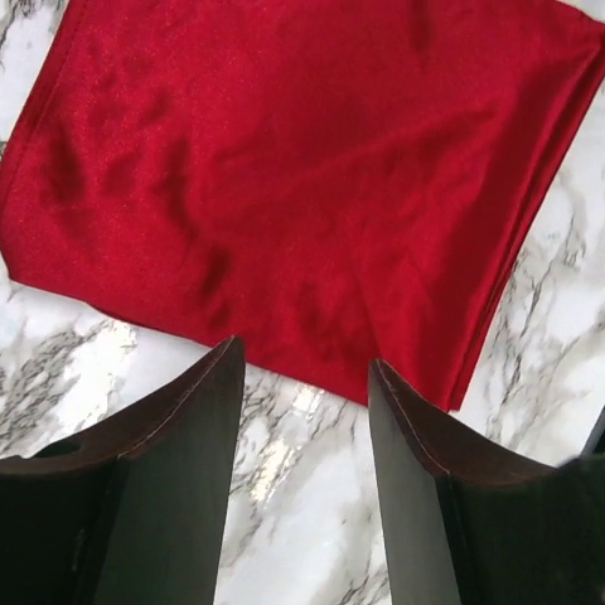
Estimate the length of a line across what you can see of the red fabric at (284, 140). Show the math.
Real size ~ 24.9 cm
Edge pixels: (48, 57), (527, 226)
Size in pixels = sqrt((527 - 48)**2 + (226 - 57)**2) = 508 px
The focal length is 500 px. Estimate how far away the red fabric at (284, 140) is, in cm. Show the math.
Distance from the camera = focal length * real size / size in pixels = 500 * 24.9 / 508 = 24.5 cm
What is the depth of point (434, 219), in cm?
26.1
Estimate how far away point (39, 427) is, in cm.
23.6
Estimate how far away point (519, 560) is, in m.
0.041
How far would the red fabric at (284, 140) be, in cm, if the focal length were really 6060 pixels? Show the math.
Distance from the camera = focal length * real size / size in pixels = 6060 * 24.9 / 508 = 297.0 cm
